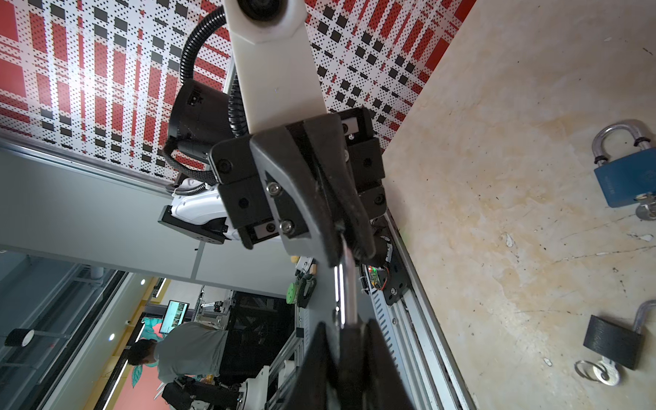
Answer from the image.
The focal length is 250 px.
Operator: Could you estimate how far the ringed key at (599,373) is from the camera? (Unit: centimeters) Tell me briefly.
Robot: Looking through the camera, the ringed key at (599,373) is about 20.9 centimeters away.
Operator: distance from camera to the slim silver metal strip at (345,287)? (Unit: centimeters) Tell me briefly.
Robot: The distance between the lens and the slim silver metal strip at (345,287) is 7.6 centimeters.
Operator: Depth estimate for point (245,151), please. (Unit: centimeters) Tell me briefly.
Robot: The camera is separated from point (245,151) by 13.6 centimeters.
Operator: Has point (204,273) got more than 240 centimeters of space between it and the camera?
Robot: No.
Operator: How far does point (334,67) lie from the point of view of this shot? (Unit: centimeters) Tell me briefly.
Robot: Point (334,67) appears at a camera distance of 60.8 centimeters.
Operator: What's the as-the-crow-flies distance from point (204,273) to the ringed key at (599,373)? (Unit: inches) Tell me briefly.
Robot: The distance from point (204,273) to the ringed key at (599,373) is 42.2 inches.
